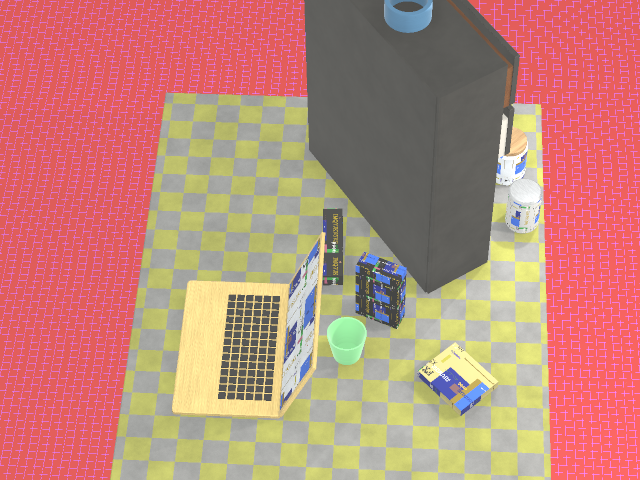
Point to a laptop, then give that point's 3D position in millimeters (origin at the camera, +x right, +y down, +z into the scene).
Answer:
(249, 343), at (-149, 219, 3682)

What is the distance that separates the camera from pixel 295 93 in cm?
530.6

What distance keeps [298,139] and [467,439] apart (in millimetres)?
874

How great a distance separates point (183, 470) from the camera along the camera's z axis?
3.52 meters

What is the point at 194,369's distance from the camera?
11.961ft

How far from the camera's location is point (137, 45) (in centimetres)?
543.6

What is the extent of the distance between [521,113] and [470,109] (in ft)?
2.46

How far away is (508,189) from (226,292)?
0.65 m

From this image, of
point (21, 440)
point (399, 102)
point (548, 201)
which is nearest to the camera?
point (399, 102)

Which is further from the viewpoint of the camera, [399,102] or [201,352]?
[201,352]

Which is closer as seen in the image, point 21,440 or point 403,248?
point 403,248

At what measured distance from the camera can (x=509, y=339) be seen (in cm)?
369.2

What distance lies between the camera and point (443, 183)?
3.48 m

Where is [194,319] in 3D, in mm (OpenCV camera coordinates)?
(-268, 170, 3721)

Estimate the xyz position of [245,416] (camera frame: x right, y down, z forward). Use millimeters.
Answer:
(-153, 363, 3583)

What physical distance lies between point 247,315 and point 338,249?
25.1 cm

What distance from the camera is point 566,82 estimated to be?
5315 mm

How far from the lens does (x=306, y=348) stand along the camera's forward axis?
3.50 meters
